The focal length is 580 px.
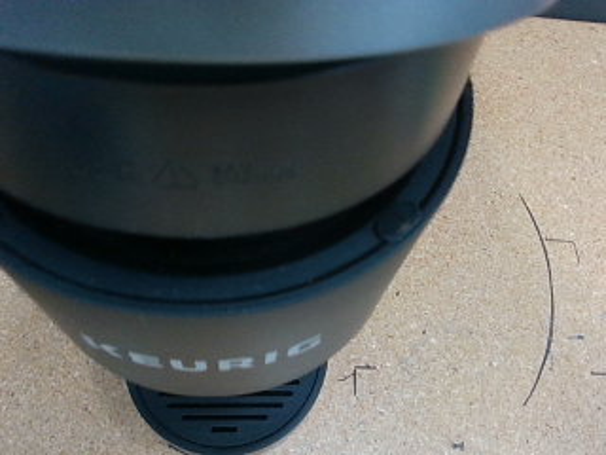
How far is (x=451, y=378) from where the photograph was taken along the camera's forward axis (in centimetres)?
37.6

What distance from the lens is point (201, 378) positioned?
0.476 feet

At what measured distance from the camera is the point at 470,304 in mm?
400

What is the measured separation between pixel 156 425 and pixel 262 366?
204mm

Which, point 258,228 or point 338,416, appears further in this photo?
point 338,416

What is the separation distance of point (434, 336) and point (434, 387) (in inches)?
1.32

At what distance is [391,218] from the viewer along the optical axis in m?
0.114

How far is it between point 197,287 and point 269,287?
0.043ft

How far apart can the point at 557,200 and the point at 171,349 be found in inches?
15.42

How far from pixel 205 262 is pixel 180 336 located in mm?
20

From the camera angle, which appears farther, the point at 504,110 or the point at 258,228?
the point at 504,110

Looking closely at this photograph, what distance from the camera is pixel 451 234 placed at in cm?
42.3

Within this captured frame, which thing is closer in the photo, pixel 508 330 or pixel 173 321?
pixel 173 321

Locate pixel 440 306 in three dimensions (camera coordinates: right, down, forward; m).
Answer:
(0.087, 0.054, 0.397)

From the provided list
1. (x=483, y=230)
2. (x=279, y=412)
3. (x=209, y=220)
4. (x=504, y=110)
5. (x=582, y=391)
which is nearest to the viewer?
(x=209, y=220)

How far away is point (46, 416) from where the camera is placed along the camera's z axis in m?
0.341

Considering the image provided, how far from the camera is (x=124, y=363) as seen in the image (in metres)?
0.141

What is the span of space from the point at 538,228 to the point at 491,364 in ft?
0.375

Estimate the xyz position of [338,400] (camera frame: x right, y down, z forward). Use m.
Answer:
(0.016, 0.108, 0.362)

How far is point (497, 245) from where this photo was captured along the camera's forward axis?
0.423m

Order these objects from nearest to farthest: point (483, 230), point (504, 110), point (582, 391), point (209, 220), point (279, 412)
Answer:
point (209, 220), point (279, 412), point (582, 391), point (483, 230), point (504, 110)

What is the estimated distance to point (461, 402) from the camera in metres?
0.369

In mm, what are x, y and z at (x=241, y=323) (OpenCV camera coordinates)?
(-14, 18, 111)
